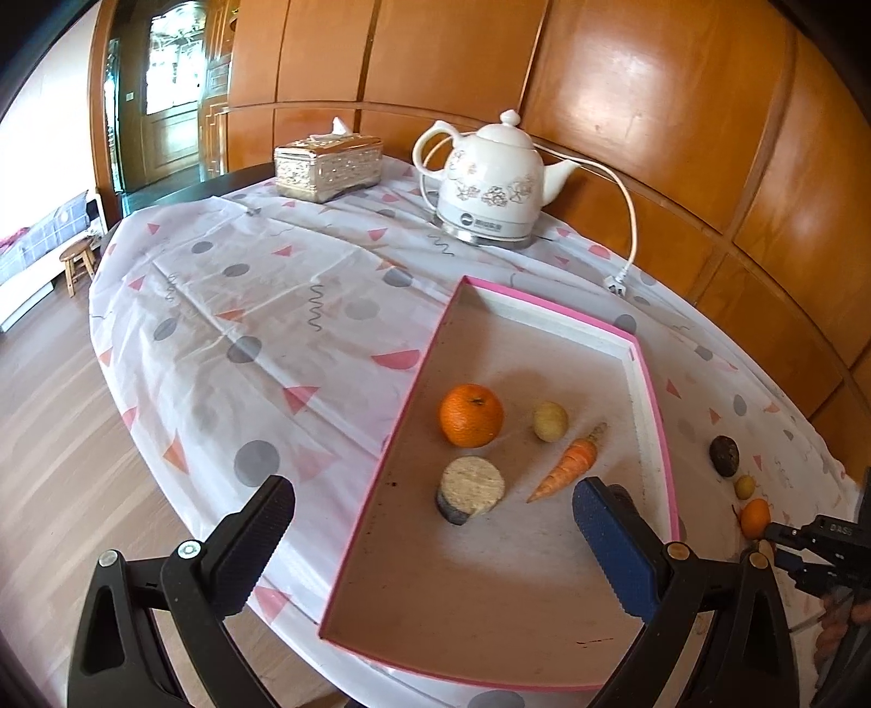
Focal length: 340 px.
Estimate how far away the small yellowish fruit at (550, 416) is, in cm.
22.4
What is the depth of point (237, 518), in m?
0.08
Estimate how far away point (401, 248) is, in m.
0.38
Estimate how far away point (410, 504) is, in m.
0.18
